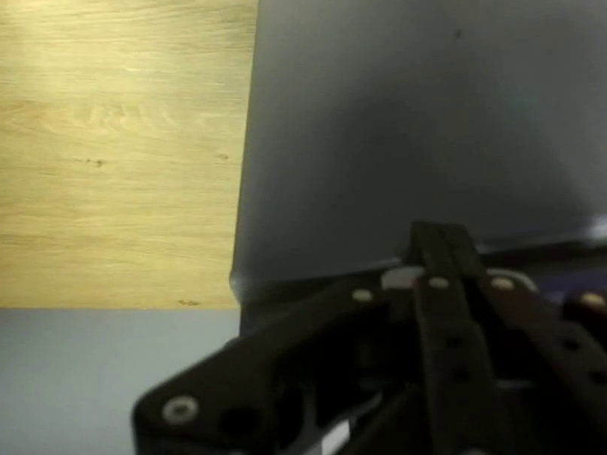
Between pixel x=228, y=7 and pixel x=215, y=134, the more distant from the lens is pixel x=215, y=134.
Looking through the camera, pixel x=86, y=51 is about 475 millimetres away.
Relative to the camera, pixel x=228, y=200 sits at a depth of 596 millimetres.
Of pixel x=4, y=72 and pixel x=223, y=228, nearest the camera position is pixel x=4, y=72.
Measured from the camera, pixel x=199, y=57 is 478 millimetres away.
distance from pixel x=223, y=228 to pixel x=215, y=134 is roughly 130 millimetres
